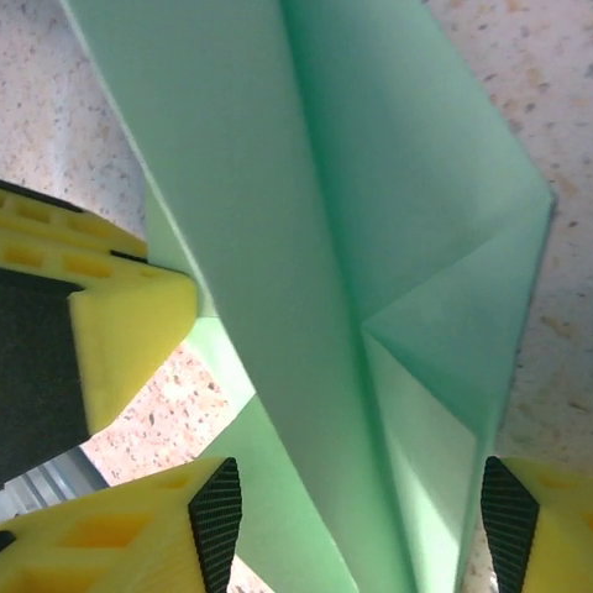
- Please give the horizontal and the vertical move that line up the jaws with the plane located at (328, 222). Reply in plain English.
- Approximately 0.008 m left and 0.039 m up.
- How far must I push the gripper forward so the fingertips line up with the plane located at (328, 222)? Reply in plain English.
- 0.041 m ahead.
